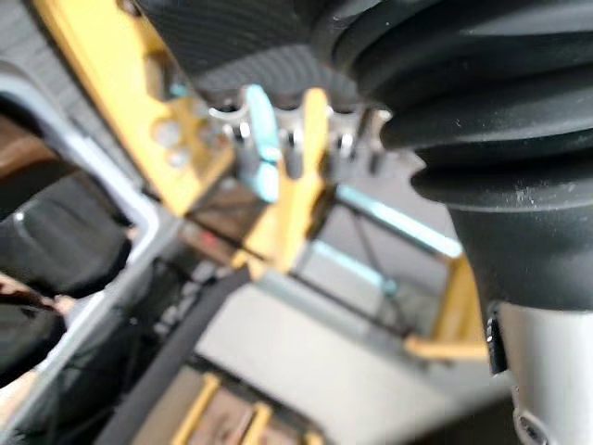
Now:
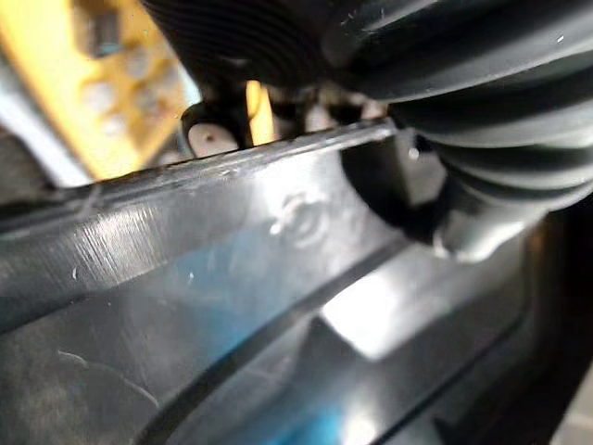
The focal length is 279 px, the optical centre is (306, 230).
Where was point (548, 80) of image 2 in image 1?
on the gripper
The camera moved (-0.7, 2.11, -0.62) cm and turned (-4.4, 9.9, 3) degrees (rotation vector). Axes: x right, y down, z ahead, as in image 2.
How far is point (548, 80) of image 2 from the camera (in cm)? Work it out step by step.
Match in image 1: it moves with the camera, so can't triangulate
Estimated depth ~ 4.2 cm
